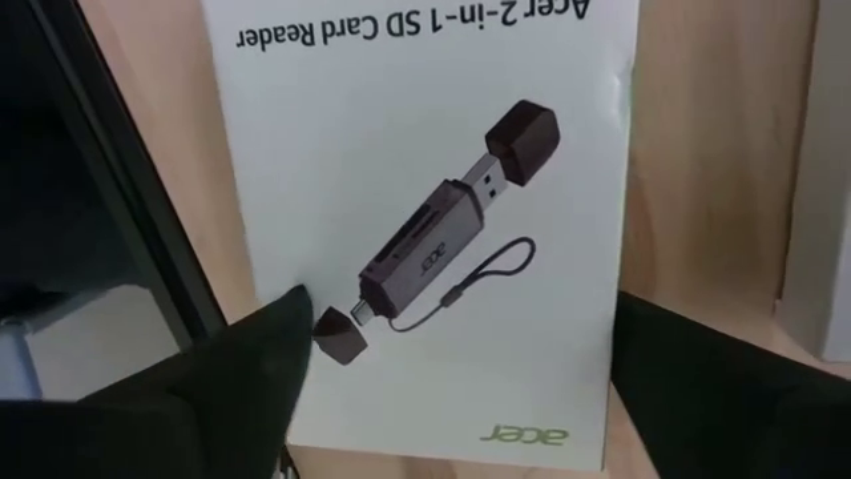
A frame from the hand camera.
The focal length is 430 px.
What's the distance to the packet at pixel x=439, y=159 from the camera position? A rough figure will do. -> 8cm
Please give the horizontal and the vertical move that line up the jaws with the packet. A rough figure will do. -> 1cm left, 4cm up
